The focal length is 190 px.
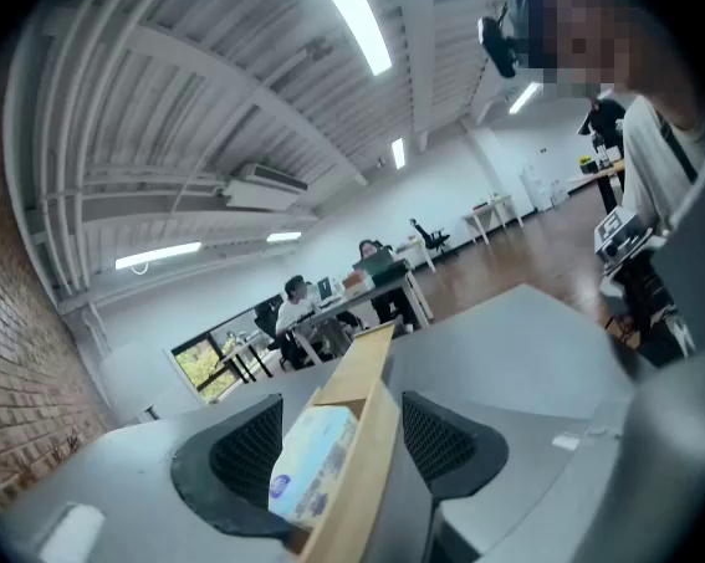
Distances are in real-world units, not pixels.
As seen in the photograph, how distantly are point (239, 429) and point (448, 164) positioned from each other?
4831 mm

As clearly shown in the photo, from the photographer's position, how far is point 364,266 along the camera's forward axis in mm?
1606

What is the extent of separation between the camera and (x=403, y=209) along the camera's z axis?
3.962 metres

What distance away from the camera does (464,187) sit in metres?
3.550

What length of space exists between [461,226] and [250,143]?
403.3 cm

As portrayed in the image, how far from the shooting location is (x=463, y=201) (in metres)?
3.623

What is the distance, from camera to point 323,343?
6.432ft

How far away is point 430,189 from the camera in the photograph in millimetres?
3745

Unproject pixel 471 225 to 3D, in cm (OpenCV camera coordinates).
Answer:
(256.5, -122.6, 366.7)

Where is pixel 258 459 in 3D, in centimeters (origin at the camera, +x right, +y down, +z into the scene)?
(-3.8, 7.3, 5.2)

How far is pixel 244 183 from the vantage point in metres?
1.849

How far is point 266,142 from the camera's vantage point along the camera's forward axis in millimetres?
1756

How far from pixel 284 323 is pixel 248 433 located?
2.021 m

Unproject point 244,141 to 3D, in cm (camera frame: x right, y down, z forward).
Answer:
(-109.3, -150.1, 154.7)

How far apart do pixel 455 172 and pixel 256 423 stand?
479.7 cm

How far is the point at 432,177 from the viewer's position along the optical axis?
3681 mm
